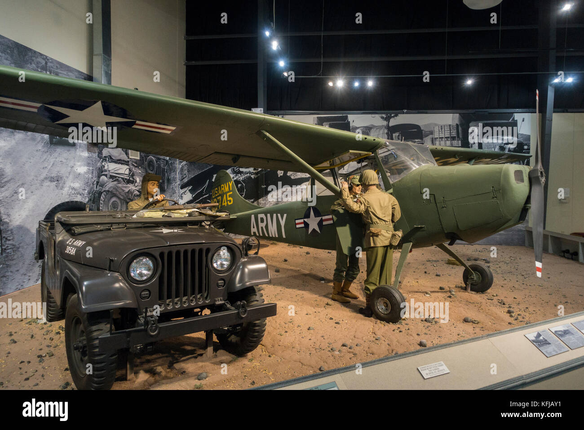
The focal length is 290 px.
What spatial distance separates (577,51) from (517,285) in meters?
7.79

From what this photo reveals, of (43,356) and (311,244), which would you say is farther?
(311,244)

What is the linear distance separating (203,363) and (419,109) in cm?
944

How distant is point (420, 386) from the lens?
4.80ft

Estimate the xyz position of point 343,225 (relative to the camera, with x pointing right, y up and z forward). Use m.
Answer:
(0.74, -0.15, 4.22)

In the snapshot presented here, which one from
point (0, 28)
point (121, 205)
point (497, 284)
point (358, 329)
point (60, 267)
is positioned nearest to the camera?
point (60, 267)

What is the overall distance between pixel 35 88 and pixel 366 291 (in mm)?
4078

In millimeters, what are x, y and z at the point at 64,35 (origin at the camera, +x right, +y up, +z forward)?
(-4037, 3184, 5223)

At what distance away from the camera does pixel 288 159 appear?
17.9 ft

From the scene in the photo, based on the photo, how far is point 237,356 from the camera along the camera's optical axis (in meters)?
2.66

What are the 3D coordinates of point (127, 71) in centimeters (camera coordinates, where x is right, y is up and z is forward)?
(-378, 330, 678)

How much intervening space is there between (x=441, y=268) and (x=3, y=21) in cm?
857

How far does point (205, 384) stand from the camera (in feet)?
7.34

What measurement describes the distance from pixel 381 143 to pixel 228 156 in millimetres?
2547

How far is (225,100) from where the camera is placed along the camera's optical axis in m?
9.70

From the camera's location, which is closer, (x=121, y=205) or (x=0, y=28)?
(x=0, y=28)

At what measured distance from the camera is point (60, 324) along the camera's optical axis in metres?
3.45

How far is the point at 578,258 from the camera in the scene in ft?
22.6

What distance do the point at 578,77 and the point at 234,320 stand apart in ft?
39.4

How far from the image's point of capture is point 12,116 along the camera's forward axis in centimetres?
313

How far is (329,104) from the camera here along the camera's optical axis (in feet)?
31.2

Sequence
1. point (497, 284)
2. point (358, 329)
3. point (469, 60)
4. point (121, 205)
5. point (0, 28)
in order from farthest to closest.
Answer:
point (469, 60)
point (121, 205)
point (497, 284)
point (0, 28)
point (358, 329)
